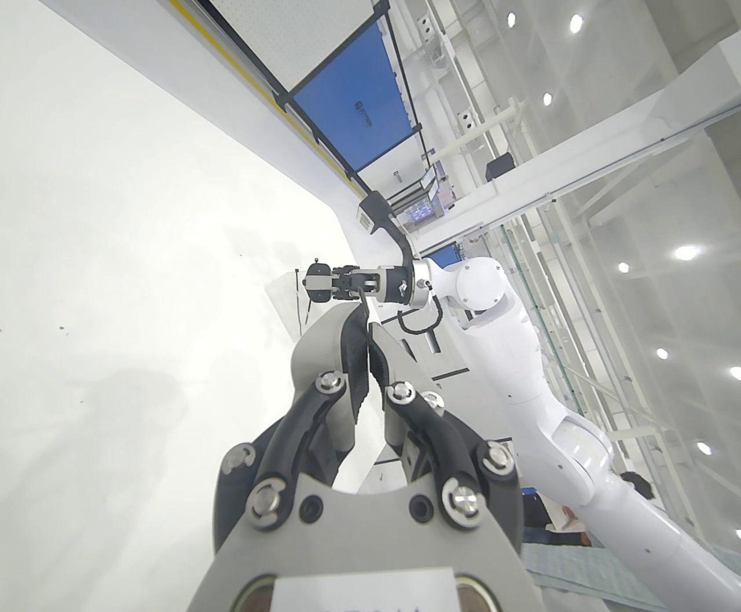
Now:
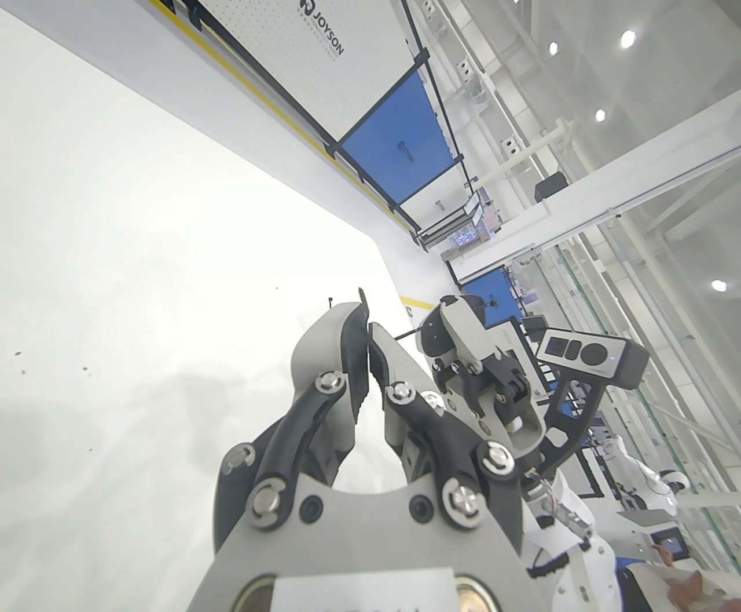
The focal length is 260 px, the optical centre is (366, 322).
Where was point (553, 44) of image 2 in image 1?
[512, 15]
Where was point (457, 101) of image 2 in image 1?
[416, 62]
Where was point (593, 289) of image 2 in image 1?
[529, 267]
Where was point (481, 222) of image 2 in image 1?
[437, 197]
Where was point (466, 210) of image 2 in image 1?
[423, 183]
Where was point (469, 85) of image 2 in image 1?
[430, 46]
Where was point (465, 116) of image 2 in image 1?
[424, 81]
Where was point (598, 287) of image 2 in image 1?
[533, 266]
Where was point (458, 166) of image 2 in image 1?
[416, 136]
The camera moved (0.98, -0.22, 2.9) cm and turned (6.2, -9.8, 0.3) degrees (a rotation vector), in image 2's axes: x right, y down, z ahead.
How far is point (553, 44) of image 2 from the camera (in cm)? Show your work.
Same point in image 1: (512, 15)
Lens distortion: too large to triangulate
Depth by eye ≈ 321.4 cm
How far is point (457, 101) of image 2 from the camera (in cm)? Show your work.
Same point in image 1: (416, 62)
Lens distortion: small
With the camera's turn undone = (416, 62) rotated by (-6.2, 9.8, -0.3) degrees = (456, 103)
Disparity in y = 103 - 101 = 2 px, too small to triangulate
Depth by eye ≈ 375.7 cm
